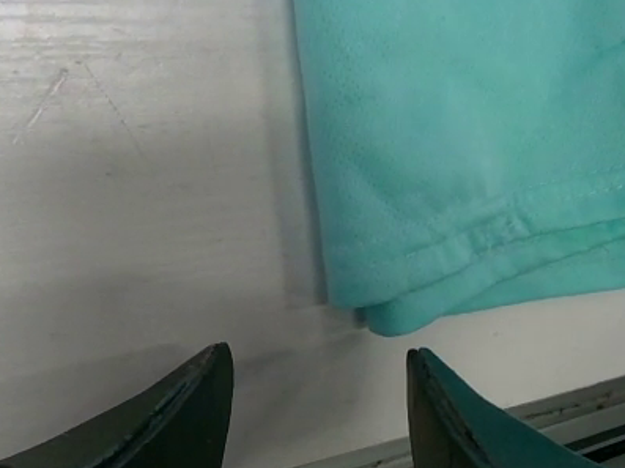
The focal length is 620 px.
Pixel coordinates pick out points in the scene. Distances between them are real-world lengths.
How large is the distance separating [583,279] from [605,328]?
0.082 ft

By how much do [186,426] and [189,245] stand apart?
2.17 inches

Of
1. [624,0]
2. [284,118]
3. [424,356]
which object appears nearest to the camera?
[424,356]

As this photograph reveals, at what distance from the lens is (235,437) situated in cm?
16.4

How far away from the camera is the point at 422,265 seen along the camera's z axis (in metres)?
0.17

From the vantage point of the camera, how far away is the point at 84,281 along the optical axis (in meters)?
0.14

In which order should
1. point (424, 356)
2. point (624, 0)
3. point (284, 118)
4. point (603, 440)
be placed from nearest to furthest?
1. point (424, 356)
2. point (284, 118)
3. point (624, 0)
4. point (603, 440)

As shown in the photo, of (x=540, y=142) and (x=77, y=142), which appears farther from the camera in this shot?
(x=540, y=142)

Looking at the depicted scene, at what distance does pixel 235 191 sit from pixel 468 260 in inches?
2.70

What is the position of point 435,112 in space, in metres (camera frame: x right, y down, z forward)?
(0.033, -0.032, 0.167)

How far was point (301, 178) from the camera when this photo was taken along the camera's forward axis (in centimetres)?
15.8

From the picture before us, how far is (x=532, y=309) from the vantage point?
0.639 feet

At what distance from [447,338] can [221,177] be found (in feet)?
0.28

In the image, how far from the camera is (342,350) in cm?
17.2

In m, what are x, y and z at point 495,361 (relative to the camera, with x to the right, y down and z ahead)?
(0.058, 0.041, 0.193)

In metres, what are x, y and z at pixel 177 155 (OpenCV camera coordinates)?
(-0.031, -0.018, 0.146)

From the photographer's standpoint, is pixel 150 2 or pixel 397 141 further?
pixel 397 141

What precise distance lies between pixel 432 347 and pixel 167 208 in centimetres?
8.8

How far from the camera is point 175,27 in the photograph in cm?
14.2

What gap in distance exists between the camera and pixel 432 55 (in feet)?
0.54

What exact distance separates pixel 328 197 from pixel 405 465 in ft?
0.29

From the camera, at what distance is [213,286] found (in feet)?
0.51

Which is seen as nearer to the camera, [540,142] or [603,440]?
[540,142]
